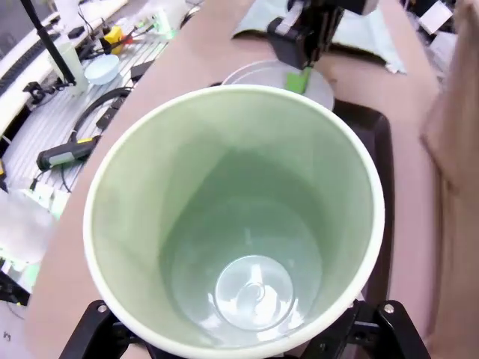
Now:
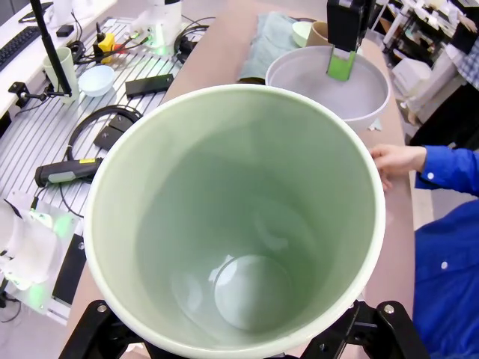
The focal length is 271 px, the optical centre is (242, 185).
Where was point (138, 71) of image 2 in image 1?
[145, 56]
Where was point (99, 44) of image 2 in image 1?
[105, 37]
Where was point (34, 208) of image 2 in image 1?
[32, 189]
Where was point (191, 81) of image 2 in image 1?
[183, 46]
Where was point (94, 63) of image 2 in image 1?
[103, 55]
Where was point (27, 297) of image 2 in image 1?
[21, 277]
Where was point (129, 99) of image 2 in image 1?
[135, 82]
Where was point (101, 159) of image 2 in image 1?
[98, 137]
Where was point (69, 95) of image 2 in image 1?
[73, 84]
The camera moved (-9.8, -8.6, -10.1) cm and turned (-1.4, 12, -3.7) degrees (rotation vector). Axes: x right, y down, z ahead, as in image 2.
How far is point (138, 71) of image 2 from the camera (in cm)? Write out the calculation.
In image 1: (145, 56)
Lens distortion: too large to triangulate
Estimated depth ≈ 76.7 cm
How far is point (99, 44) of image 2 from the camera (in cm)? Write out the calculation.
In image 1: (105, 37)
Lens distortion: too large to triangulate
Estimated depth ≈ 69.6 cm
